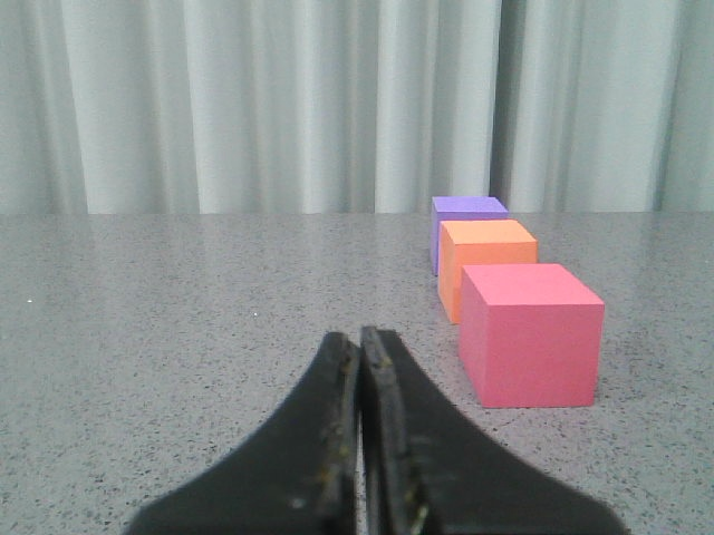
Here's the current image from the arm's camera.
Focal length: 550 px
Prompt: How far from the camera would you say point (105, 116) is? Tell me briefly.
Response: The z-distance from the camera to point (105, 116) is 67.7cm.

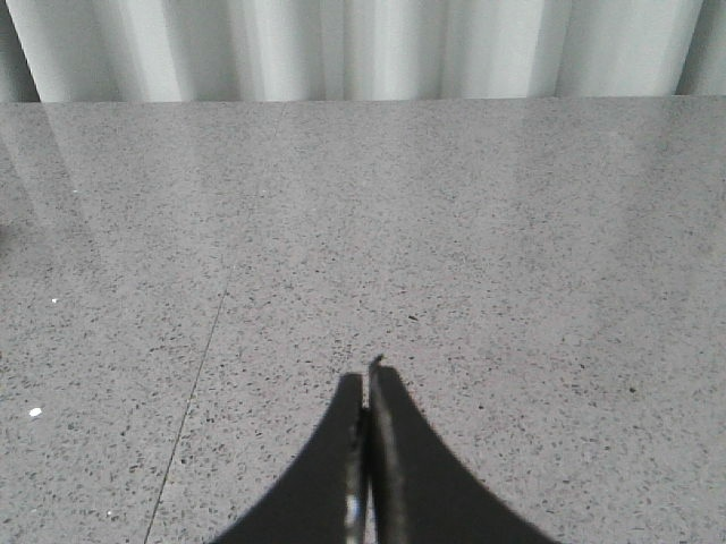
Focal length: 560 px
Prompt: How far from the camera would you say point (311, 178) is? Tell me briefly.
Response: The z-distance from the camera to point (311, 178) is 49.2cm.

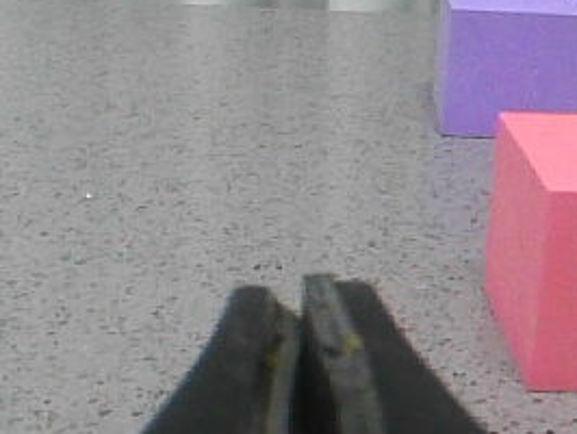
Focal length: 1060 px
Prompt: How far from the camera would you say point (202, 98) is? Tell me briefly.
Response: The z-distance from the camera to point (202, 98) is 51.2cm.

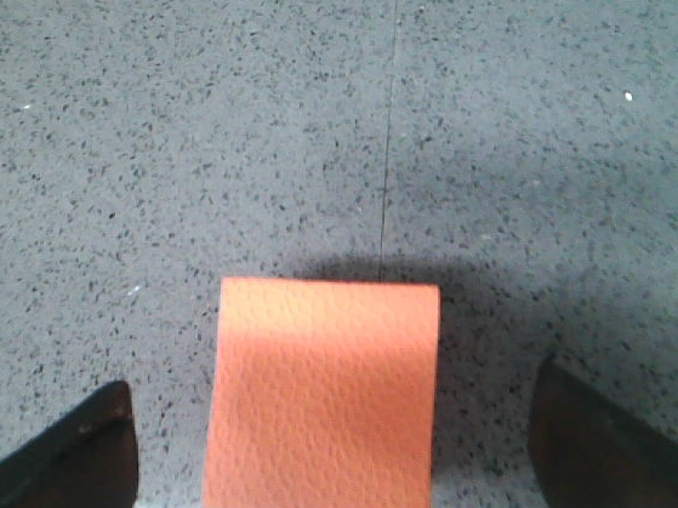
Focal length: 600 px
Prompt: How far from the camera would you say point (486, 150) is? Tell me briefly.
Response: The z-distance from the camera to point (486, 150) is 23.3cm.

